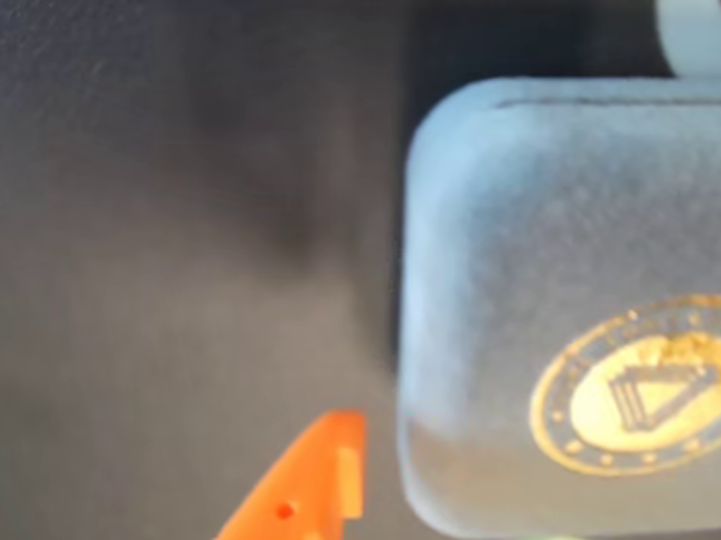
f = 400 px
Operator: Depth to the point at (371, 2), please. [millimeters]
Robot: It's about 82 mm away.
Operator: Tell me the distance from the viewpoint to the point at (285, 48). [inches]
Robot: Depth: 3.4 in.
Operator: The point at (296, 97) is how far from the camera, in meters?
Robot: 0.090 m.
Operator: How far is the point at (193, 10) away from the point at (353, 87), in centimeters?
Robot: roughly 3.6 cm
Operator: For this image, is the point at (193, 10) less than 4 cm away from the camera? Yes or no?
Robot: no
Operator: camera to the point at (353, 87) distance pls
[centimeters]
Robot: 8.9 cm from the camera.
